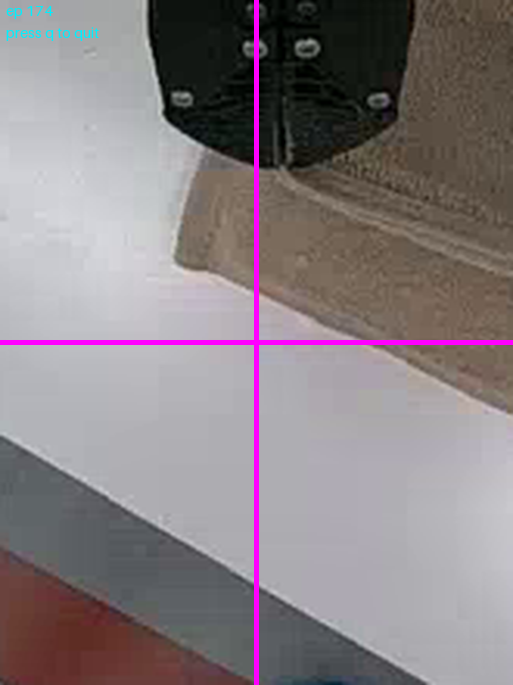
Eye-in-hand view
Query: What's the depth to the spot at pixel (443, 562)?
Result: 407 mm
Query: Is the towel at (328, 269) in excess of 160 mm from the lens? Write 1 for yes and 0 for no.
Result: 1
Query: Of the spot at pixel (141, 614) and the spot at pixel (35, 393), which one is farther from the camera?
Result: The spot at pixel (141, 614)
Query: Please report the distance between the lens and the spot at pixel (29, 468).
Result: 1782 mm
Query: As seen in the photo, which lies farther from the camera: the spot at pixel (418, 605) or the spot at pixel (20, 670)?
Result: The spot at pixel (20, 670)
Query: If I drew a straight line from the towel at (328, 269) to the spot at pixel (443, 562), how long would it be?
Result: 208 mm
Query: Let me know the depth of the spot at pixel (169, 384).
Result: 391 mm
